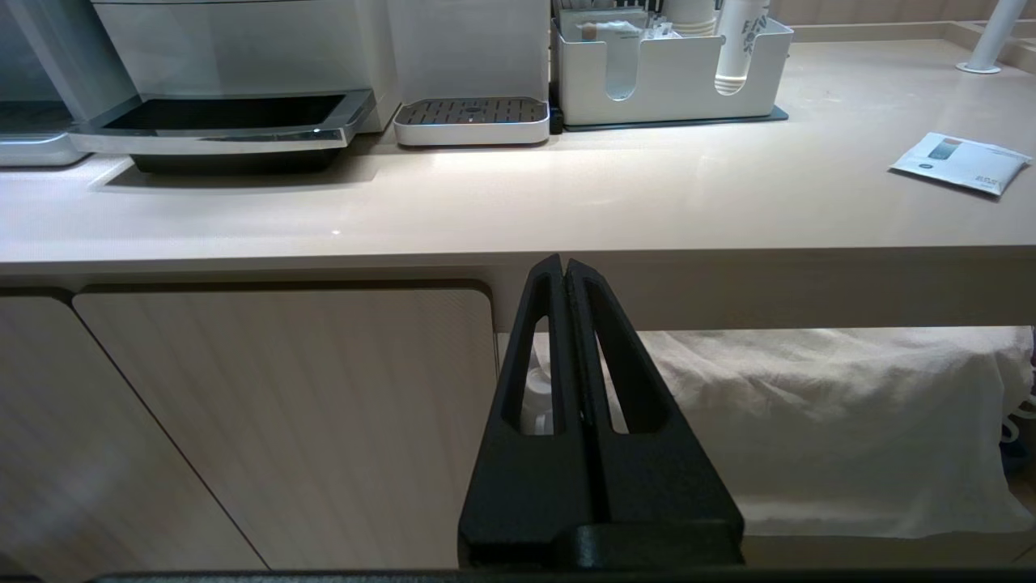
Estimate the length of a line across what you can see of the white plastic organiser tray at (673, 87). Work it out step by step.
Physical size ~ 9.5 cm
Endpoints: (673, 39), (674, 120)
Apparent size = sqrt((674 - 673)**2 + (120 - 39)**2) = 81 px
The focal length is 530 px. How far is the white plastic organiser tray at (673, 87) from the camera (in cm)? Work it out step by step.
Depth = focal length * physical size / apparent size = 530 * 9.5 / 81 = 62.2 cm
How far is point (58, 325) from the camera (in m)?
0.523
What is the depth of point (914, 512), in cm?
76.8
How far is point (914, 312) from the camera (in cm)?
49.7
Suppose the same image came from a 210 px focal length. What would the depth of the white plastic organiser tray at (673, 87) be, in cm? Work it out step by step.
Depth = focal length * physical size / apparent size = 210 * 9.5 / 81 = 24.6 cm
